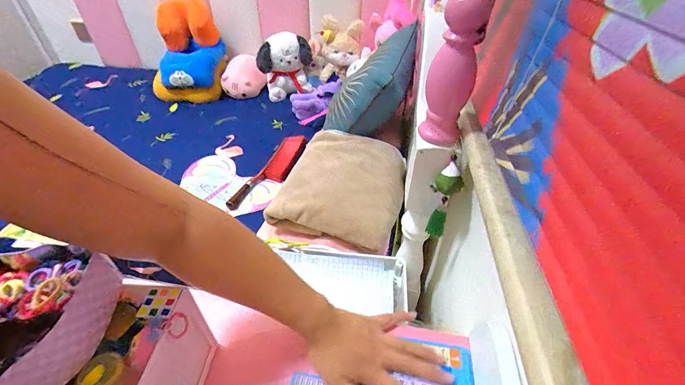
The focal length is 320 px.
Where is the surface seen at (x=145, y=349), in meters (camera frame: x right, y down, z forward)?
(-0.170, 0.135, 0.274)

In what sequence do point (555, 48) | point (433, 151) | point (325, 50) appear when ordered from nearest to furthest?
1. point (555, 48)
2. point (433, 151)
3. point (325, 50)

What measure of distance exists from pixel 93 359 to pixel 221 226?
14.7cm

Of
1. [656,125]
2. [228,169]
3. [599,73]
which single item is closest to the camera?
[656,125]

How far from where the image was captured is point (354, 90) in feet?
3.22

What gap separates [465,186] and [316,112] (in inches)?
38.41

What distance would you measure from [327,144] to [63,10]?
1.78 metres

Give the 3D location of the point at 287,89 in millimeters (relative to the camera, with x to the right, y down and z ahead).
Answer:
(-270, -509, 1559)

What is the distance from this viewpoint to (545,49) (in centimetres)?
30.7

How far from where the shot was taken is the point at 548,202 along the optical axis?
26.9cm

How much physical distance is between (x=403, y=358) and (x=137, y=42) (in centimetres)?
198.5

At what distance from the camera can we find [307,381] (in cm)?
36.2

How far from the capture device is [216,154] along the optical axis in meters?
1.20

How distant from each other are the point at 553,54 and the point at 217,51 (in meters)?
1.69

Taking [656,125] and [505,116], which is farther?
[505,116]

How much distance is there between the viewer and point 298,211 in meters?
0.78

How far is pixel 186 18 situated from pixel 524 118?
69.47 inches

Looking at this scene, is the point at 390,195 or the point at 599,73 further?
the point at 390,195

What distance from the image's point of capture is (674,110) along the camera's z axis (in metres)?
0.16

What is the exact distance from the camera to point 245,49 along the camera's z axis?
64.28 inches

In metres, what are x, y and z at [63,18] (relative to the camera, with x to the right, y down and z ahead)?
(-1.485, -0.924, 1.683)

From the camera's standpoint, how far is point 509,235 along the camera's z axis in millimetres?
305

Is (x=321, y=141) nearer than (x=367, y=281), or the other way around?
(x=367, y=281)
